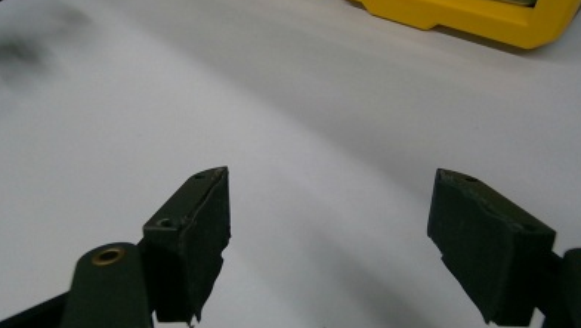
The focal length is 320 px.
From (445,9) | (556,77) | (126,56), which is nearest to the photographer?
(556,77)

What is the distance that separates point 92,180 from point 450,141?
23.6cm

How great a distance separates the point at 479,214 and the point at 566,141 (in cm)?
12.8

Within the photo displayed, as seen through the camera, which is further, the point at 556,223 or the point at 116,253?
the point at 556,223

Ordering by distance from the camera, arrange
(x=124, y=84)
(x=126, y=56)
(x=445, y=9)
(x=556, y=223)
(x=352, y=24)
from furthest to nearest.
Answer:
(x=126, y=56), (x=124, y=84), (x=352, y=24), (x=445, y=9), (x=556, y=223)

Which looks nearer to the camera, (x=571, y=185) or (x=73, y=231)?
(x=571, y=185)

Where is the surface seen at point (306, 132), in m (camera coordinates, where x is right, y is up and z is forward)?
(0.010, 0.020, 0.204)

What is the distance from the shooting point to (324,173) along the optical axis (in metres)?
0.184

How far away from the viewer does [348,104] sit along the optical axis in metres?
0.208

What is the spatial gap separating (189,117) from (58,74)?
188mm

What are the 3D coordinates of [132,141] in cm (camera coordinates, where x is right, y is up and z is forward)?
(-11.8, 1.7, 24.2)

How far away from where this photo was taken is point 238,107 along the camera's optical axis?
0.232 m

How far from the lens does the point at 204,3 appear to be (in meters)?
0.328

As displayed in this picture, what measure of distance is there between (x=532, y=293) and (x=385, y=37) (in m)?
0.206

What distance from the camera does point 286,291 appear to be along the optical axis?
0.503 feet

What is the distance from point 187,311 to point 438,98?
18.1 cm

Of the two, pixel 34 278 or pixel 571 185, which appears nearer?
pixel 571 185

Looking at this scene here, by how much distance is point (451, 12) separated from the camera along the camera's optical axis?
206mm

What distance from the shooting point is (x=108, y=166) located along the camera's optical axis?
9.17 inches

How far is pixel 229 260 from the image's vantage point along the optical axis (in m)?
0.170

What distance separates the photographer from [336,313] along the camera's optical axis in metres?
0.143

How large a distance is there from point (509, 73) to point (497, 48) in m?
0.024

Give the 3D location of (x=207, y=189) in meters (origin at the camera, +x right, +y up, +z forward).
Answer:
(-0.021, -0.007, 0.083)
